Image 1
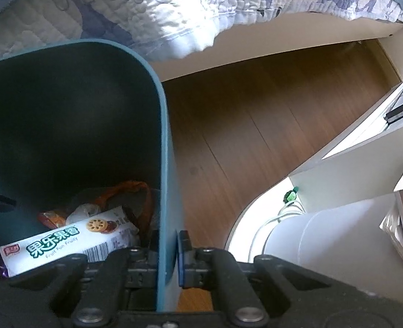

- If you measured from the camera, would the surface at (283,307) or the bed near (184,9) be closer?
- The surface at (283,307).
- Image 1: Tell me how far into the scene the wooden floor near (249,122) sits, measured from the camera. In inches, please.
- Approximately 18.7 inches.
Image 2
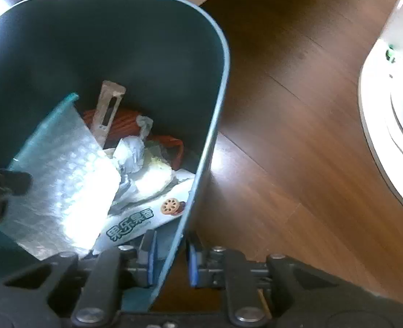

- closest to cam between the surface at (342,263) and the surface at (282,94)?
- The surface at (342,263).
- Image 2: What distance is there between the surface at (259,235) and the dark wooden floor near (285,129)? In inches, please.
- Approximately 6.2 inches.
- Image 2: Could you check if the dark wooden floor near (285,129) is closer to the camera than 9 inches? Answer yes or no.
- No.
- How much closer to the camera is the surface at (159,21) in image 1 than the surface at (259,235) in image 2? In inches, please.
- 9.0 inches.
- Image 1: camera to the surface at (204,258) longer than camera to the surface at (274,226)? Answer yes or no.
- No.
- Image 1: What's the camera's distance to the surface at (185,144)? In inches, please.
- Approximately 16.0 inches.
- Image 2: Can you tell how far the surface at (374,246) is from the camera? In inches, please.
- Approximately 13.6 inches.
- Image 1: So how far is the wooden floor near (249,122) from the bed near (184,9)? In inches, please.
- Approximately 14.5 inches.
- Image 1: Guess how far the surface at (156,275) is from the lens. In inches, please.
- Approximately 3.6 inches.
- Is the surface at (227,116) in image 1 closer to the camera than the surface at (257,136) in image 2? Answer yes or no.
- No.
